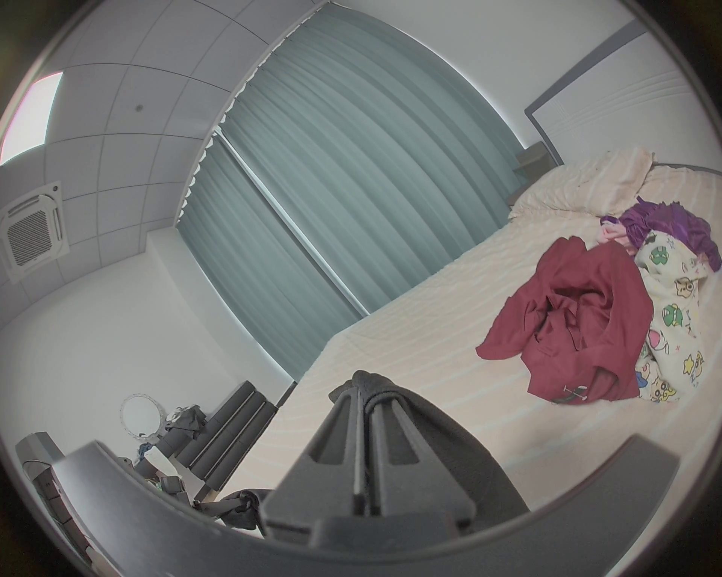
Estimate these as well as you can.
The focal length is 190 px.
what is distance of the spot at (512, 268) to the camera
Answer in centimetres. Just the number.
56.2

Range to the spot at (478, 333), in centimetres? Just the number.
46.9

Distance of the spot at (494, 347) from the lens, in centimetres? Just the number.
34.6

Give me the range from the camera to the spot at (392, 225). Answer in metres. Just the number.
1.397

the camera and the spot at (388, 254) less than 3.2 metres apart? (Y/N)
Y

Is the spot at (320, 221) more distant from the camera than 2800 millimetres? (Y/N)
N

